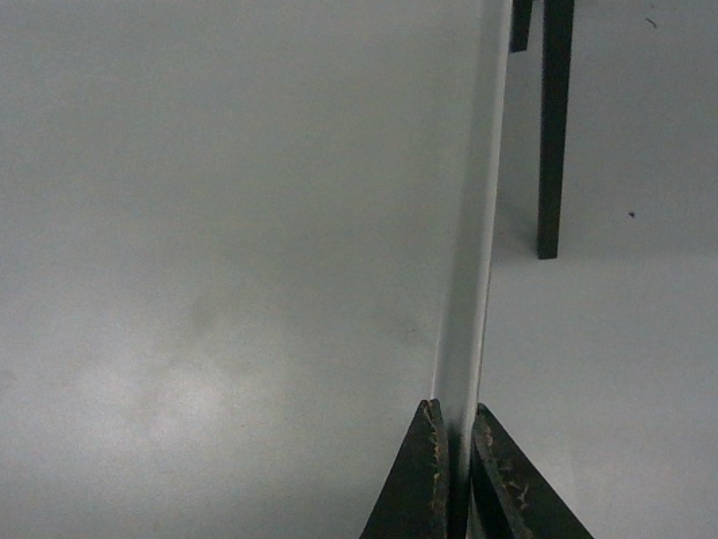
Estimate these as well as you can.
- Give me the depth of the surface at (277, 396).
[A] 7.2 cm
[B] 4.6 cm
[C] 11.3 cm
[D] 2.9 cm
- [C]
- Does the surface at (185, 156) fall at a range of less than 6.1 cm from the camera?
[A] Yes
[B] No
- [B]
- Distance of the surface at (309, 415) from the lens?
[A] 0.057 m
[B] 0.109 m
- [B]
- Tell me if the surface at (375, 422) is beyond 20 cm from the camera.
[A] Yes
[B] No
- [B]
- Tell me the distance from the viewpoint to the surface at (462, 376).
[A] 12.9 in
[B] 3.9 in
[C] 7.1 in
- [B]
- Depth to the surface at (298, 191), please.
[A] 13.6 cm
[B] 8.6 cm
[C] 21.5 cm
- [A]
